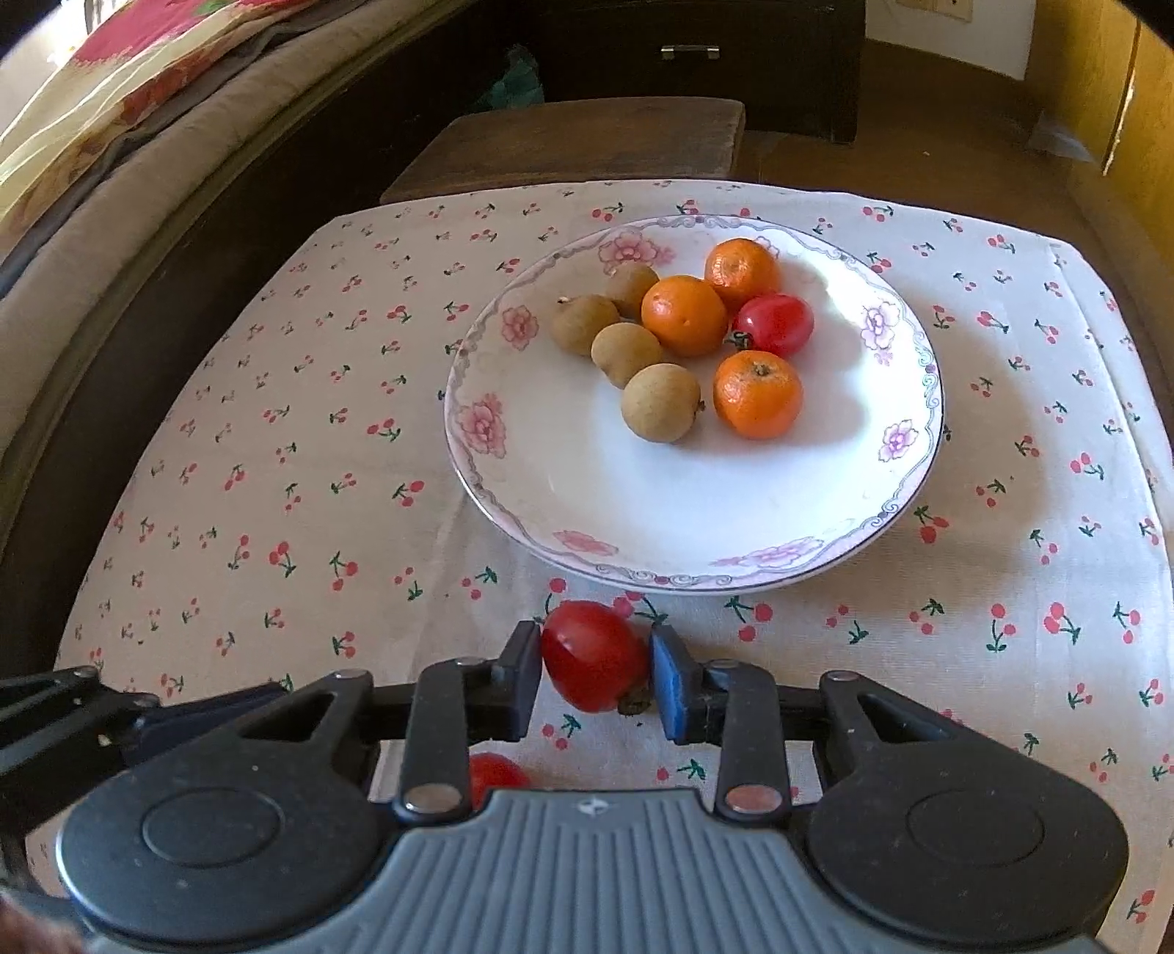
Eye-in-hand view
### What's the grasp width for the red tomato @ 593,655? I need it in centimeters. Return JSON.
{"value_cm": 2.6}

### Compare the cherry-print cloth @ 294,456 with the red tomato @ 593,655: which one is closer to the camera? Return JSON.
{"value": "red tomato"}

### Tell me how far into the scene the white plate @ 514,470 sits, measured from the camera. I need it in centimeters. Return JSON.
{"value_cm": 19.7}

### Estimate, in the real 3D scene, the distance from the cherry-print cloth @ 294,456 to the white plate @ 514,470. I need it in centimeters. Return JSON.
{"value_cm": 13.3}

